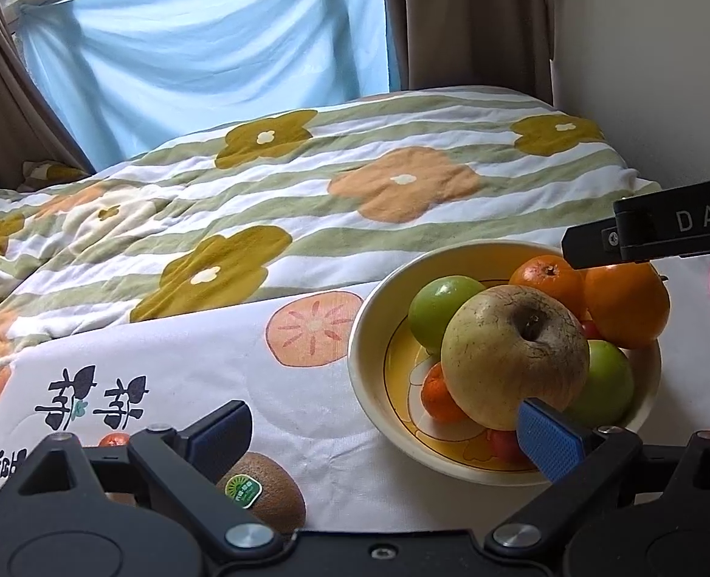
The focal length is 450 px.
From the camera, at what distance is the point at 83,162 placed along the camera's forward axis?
148.4cm

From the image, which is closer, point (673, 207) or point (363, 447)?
point (673, 207)

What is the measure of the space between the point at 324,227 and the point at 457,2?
952mm

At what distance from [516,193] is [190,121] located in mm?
1219

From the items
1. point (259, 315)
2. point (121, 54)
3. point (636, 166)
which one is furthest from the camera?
point (121, 54)

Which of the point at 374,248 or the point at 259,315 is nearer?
the point at 259,315

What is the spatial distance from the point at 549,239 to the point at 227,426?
25.03 inches

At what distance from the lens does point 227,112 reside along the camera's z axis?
1491mm

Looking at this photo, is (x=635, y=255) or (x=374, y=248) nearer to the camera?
(x=635, y=255)

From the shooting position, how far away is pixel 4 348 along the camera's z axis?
28.59 inches

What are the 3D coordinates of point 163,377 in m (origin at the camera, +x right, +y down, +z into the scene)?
(-0.156, 0.071, 0.340)

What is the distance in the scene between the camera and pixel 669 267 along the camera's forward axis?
0.33m

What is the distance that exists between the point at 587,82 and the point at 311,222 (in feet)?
3.08

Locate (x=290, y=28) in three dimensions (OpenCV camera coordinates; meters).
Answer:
(-0.232, -0.885, 1.352)

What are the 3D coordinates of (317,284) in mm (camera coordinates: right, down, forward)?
(-56, -6, 665)

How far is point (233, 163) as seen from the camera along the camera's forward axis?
1.09 metres

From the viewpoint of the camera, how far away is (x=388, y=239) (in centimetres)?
74.0

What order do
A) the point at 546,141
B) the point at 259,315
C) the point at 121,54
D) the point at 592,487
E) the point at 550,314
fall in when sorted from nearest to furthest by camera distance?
the point at 592,487
the point at 550,314
the point at 259,315
the point at 546,141
the point at 121,54

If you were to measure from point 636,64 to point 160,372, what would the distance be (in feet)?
3.81

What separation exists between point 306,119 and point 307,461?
3.478 ft

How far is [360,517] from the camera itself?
233 mm

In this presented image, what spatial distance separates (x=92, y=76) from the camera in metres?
1.32

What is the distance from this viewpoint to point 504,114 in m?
1.06
